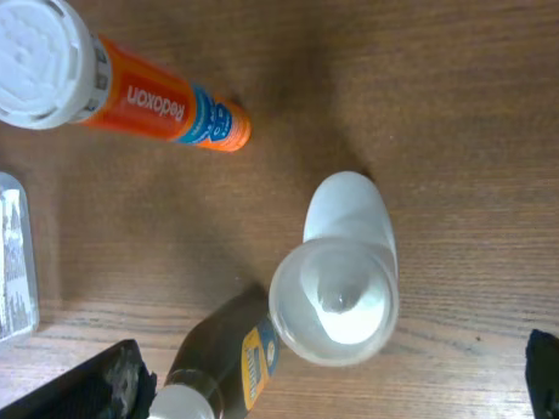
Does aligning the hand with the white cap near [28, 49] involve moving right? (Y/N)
N.
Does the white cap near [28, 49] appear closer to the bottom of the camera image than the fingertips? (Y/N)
N.
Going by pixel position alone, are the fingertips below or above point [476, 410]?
Above.
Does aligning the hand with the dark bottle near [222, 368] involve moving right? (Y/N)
N.
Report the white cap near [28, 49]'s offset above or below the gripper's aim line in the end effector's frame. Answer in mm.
69 mm up.
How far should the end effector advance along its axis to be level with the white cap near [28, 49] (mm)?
Around 34 mm.
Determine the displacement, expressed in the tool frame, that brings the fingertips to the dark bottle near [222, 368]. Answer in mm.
41 mm to the left, 58 mm down, 54 mm forward.
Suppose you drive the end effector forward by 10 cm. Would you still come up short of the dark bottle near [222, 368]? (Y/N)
N.
